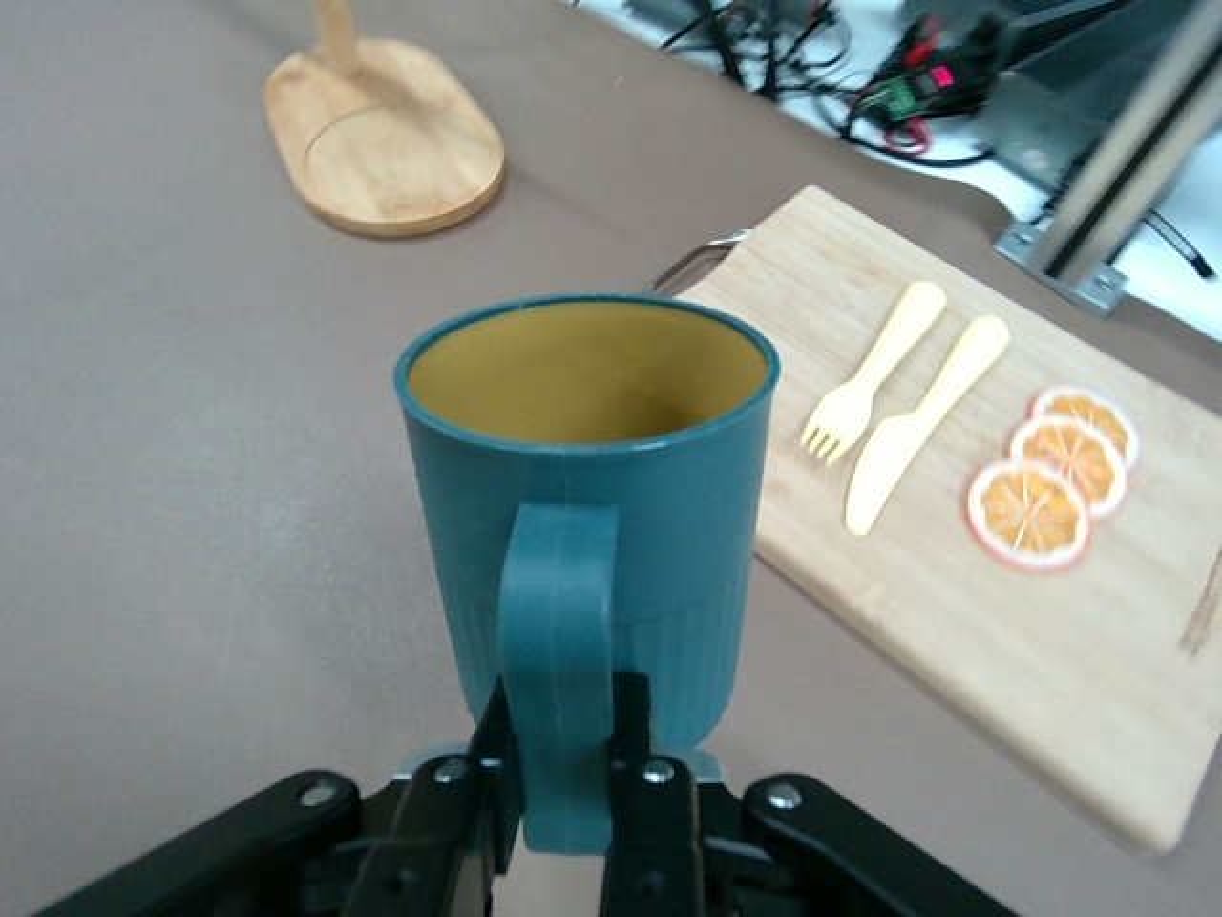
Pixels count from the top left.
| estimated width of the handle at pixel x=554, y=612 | 1.8 centimeters. |
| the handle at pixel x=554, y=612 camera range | 11.8 centimeters. |
